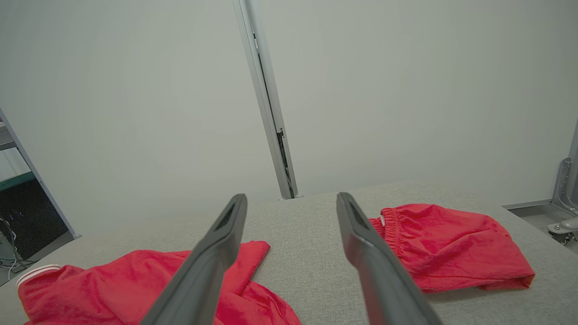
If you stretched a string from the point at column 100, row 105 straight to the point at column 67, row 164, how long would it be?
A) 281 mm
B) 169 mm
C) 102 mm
A
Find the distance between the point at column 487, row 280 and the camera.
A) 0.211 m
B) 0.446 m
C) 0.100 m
A
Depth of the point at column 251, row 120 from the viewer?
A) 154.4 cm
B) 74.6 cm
B
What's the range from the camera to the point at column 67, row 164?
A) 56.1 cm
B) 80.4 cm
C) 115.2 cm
B
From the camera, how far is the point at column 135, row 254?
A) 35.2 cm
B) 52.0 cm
A
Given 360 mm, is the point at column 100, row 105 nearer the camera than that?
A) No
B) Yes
A
